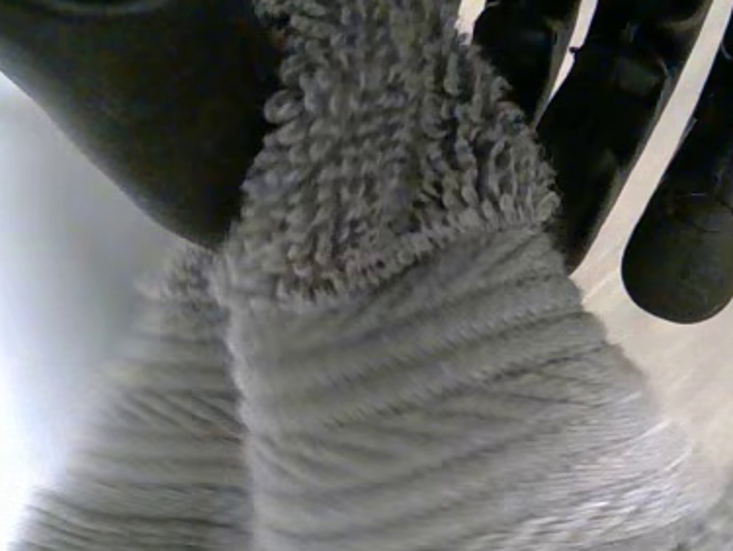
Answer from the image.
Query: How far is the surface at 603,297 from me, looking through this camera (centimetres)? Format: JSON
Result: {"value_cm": 67}
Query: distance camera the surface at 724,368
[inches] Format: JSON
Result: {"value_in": 23}
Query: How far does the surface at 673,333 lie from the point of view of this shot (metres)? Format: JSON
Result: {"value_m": 0.63}
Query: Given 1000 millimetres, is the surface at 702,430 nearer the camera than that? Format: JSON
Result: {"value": true}
